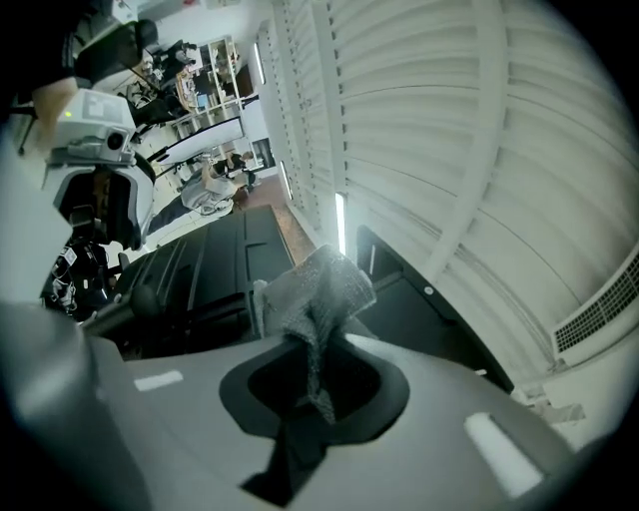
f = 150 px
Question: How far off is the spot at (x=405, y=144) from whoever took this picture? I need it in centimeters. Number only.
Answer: 102

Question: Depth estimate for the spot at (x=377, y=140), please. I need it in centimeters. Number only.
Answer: 126

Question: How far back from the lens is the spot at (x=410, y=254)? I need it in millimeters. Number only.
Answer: 1474

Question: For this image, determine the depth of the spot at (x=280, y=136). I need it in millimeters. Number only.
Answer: 3624

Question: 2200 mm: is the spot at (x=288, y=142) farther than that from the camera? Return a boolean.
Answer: True

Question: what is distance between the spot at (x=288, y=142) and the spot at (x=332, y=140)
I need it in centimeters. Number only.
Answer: 292

